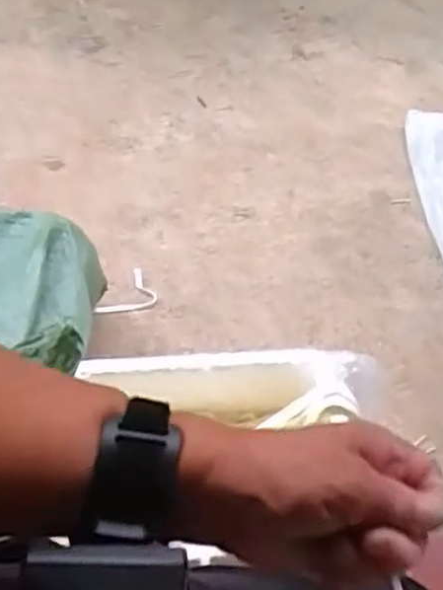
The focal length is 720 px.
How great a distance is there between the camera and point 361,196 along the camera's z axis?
1.326 m

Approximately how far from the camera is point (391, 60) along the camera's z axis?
5.319 ft

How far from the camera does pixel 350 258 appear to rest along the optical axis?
121.6cm

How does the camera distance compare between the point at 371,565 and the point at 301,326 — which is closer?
the point at 371,565

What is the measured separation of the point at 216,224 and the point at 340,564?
3.139 feet

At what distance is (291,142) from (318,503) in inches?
45.72

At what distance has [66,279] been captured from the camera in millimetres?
921

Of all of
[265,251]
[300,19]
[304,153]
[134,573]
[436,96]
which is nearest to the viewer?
[134,573]

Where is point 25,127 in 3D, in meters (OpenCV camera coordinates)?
(-0.381, -0.327, 1.410)

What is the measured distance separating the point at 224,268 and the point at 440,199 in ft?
1.395

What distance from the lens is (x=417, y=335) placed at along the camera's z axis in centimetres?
110.3

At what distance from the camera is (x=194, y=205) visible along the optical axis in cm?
129.9

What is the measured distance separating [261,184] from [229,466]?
104.1 cm

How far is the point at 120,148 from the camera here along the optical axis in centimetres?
142.8

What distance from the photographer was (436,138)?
1412mm

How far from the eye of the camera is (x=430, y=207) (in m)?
1.278

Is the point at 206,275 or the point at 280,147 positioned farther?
the point at 280,147

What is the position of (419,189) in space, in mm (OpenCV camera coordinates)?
(368, -195, 1303)

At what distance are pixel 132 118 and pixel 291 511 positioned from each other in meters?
1.276

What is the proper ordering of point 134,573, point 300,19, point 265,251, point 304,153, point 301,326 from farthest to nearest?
point 300,19, point 304,153, point 265,251, point 301,326, point 134,573

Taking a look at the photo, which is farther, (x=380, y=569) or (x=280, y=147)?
(x=280, y=147)

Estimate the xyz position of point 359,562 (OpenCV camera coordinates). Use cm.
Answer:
(6.4, 12.4, 33.8)

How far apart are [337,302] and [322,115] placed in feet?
1.695
